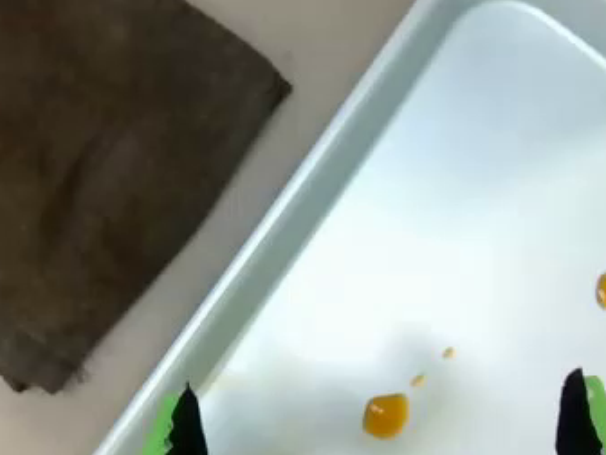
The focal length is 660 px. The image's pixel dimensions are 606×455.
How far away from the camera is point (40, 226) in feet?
0.764

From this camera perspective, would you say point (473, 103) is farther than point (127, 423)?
Yes

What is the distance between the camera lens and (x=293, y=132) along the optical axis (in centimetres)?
25.4

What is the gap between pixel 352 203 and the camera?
25.1 cm

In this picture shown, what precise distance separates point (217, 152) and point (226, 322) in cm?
6.4

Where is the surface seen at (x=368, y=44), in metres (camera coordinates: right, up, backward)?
(0.028, 0.074, -0.261)

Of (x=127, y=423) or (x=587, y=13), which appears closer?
(x=127, y=423)

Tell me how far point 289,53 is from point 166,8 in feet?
0.173

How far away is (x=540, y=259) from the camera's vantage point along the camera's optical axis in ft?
0.831

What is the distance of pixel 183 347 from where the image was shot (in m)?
0.215

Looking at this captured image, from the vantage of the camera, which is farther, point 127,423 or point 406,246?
point 406,246

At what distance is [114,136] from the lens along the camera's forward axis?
9.48 inches

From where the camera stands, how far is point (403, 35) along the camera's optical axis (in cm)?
23.6

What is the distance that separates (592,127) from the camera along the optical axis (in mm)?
262

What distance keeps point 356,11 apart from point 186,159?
94mm

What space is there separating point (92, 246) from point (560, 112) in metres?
0.196

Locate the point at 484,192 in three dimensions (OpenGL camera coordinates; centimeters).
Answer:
(7.2, 1.4, -25.5)

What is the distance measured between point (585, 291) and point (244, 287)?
13.8cm

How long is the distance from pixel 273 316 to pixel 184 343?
0.041 meters

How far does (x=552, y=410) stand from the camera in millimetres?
246

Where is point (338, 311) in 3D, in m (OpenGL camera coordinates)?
(0.013, -0.031, -0.246)
